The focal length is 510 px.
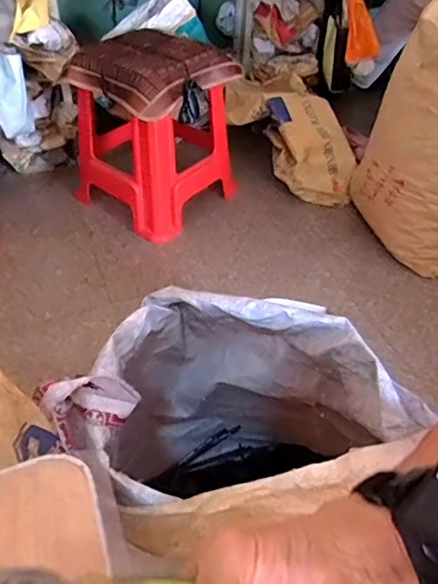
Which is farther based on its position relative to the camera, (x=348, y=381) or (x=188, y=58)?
(x=188, y=58)

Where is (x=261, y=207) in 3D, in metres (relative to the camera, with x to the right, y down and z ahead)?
(0.143, -0.291, 1.712)

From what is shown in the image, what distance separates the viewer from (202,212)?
1693mm

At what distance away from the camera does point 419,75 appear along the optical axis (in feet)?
4.150

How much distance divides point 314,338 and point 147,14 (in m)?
1.511

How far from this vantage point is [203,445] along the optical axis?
0.896m

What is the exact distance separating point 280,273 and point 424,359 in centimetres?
43.3

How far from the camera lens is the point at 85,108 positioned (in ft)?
4.812

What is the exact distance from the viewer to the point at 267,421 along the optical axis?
0.872 metres

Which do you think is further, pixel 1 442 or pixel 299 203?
pixel 299 203

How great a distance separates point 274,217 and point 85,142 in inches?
25.77

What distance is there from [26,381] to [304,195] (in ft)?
3.434

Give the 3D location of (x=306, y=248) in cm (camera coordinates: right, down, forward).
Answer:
(26.5, -13.6, 155.6)

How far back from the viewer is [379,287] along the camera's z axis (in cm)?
144.3

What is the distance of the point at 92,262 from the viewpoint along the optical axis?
58.49 inches

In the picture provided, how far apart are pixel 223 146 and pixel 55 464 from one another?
4.490ft

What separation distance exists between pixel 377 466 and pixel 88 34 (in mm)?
2046

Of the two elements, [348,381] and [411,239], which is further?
[411,239]

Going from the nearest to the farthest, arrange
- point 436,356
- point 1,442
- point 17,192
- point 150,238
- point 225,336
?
point 1,442 → point 225,336 → point 436,356 → point 150,238 → point 17,192

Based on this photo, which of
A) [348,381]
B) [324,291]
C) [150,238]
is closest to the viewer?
[348,381]

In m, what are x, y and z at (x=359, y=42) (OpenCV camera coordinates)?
(0.557, -0.991, 1.926)

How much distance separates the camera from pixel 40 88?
1.724 m

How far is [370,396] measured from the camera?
59.2 centimetres
